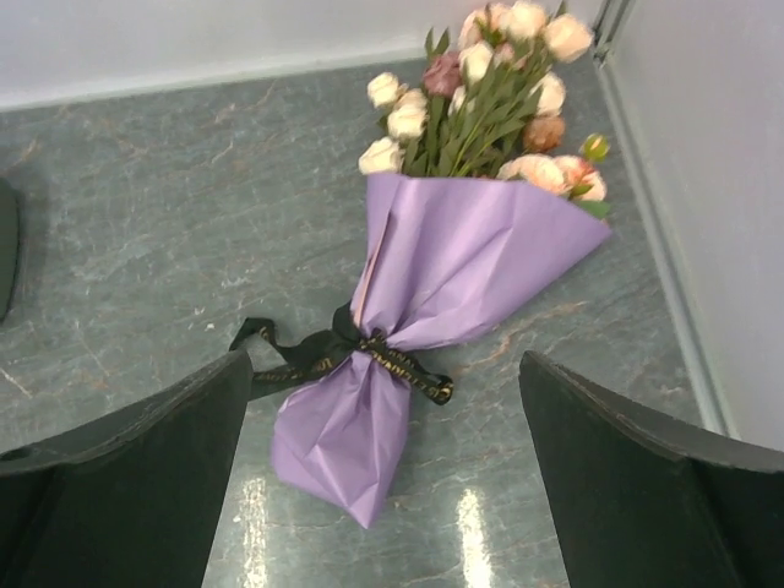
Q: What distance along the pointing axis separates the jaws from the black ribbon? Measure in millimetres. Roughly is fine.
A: ~171 millimetres
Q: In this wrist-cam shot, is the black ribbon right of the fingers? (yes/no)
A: No
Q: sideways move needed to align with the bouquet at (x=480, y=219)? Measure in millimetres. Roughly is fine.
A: 86 millimetres to the right
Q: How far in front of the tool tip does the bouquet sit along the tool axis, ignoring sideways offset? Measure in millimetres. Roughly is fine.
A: ~252 millimetres
